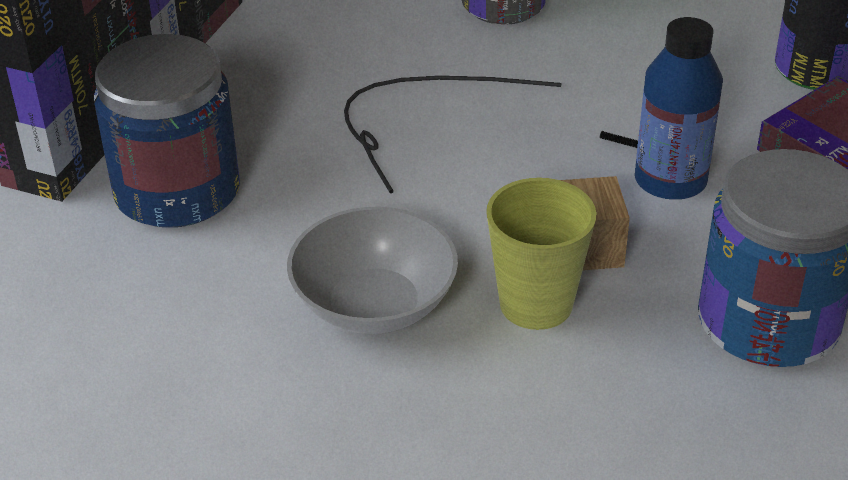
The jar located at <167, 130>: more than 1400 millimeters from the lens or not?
no
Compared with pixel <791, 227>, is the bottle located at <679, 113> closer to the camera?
no
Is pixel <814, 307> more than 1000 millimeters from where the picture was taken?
no
